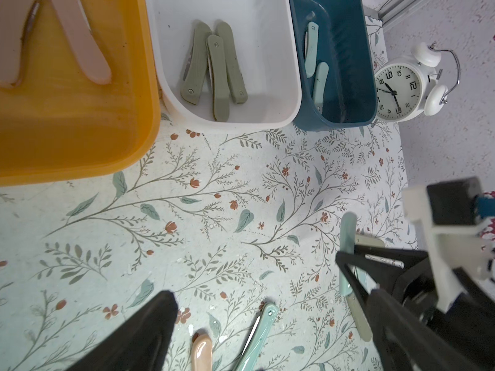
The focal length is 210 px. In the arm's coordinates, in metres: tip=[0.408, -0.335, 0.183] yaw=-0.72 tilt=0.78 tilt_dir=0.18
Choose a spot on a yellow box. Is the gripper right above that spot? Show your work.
Yellow box: at (90, 144)
Where the gripper would land: (197, 245)
Gap right in the image ~ -0.103 m
Gap up in the image ~ 0.100 m
Image right, in the arm's axes = (cos(yaw), sin(yaw)) = (cos(-0.72), sin(-0.72)) = (0.752, -0.659)
Image up, in the arm's axes = (-sin(yaw), cos(yaw)) = (0.659, 0.752)
Move = gap right * image right + gap up * image up = -0.103 * (0.752, -0.659) + 0.100 * (0.659, 0.752) = (-0.012, 0.143) m
New position = tip + move = (0.408, -0.335) + (-0.012, 0.143) = (0.396, -0.192) m
Length of the move = sqrt((-0.012)**2 + 0.143**2) = 0.144 m
Lined up (within 0.02 m)? 0.144 >= 0.02, so no
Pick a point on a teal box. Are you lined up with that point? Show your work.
Teal box: at (364, 64)
Where the gripper would land: (197, 245)
Gap right in the image ~ 0.272 m
Gap up in the image ~ 0.290 m
Image right, in the arm's axes = (cos(yaw), sin(yaw)) = (cos(-0.72), sin(-0.72)) = (0.752, -0.659)
Image up, in the arm's axes = (-sin(yaw), cos(yaw)) = (0.659, 0.752)
Move = gap right * image right + gap up * image up = 0.272 * (0.752, -0.659) + 0.290 * (0.659, 0.752) = (0.396, 0.039) m
New position = tip + move = (0.408, -0.335) + (0.396, 0.039) = (0.804, -0.296) m
Length of the move = sqrt(0.396**2 + 0.039**2) = 0.398 m
Lined up (within 0.02 m)? 0.398 >= 0.02, so no
